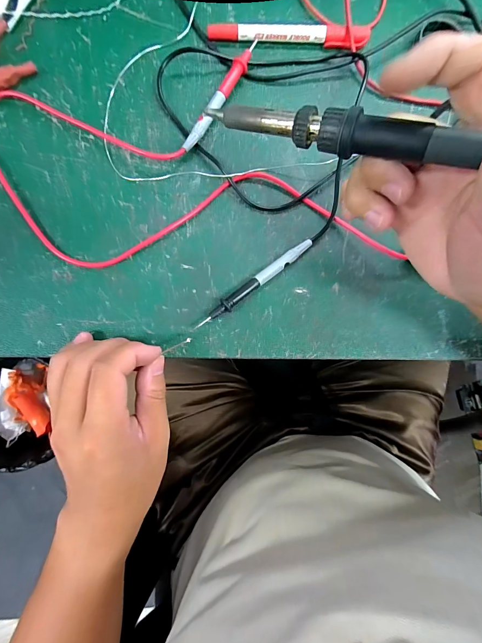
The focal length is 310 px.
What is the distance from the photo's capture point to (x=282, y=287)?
253mm

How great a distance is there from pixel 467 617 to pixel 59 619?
267 millimetres

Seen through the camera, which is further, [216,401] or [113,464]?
[216,401]

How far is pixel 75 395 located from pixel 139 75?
10.32 inches

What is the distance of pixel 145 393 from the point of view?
0.216m

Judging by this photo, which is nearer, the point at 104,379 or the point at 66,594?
the point at 104,379

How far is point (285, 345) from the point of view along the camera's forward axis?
0.250 m

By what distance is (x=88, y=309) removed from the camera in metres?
0.240

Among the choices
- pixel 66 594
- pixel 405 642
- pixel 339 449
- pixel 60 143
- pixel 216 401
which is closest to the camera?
pixel 405 642

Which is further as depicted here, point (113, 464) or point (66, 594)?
point (66, 594)

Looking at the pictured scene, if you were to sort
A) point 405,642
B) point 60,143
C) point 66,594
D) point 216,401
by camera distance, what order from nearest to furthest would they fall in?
point 405,642
point 66,594
point 60,143
point 216,401

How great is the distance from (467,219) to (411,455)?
0.404 metres

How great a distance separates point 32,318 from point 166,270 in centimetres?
10.8

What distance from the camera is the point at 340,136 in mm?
153

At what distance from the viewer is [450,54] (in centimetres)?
12.7

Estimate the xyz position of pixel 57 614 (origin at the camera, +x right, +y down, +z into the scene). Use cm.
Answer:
(-13.1, 20.9, 22.0)

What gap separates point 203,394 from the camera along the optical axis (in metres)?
0.454

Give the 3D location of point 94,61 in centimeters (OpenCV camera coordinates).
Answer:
(-12.2, -21.7, 25.9)

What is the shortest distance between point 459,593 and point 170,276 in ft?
0.938

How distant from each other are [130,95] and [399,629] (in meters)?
0.422

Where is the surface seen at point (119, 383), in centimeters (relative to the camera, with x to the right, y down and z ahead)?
(-7.4, 3.8, 18.7)

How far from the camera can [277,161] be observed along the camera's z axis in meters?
0.262

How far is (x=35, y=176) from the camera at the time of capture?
0.809ft
